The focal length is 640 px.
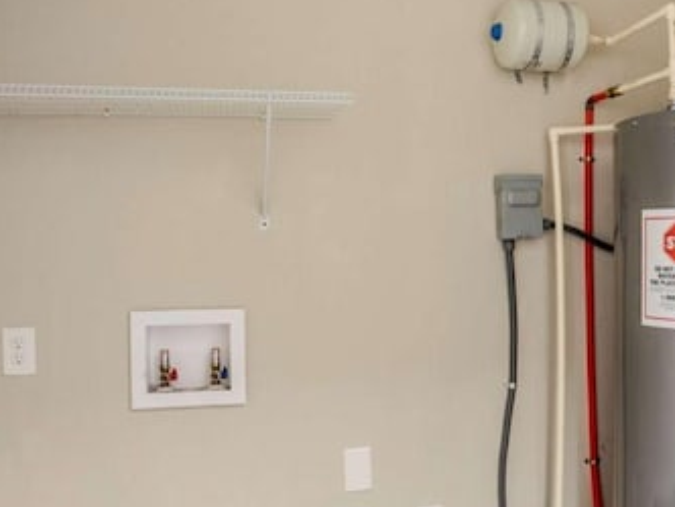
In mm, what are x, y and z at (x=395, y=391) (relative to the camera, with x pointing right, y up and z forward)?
(176, -410, 1878)

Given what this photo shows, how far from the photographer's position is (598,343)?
1976mm

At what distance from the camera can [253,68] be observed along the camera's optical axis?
181 cm

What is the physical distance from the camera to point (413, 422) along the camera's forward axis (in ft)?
6.20

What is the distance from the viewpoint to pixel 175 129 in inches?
70.0

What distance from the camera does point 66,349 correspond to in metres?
1.74

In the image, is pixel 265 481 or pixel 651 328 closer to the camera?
pixel 651 328

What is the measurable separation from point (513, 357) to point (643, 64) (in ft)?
3.40

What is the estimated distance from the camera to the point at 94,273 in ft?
5.74

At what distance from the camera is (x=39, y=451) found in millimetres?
1734

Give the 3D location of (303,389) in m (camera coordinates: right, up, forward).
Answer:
(-0.09, -0.39, 1.84)

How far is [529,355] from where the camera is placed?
1.94 m

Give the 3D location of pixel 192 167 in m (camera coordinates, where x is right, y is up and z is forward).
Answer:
(-0.39, 0.23, 1.79)

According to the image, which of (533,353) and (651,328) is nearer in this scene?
(651,328)

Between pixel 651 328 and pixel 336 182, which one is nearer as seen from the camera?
pixel 651 328

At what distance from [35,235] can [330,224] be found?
2.56 feet

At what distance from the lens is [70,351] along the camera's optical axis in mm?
1745

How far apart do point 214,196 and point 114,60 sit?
44 centimetres

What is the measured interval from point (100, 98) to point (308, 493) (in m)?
1.19

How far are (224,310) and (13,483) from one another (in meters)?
0.70

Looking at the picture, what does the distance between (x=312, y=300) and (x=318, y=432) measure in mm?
381
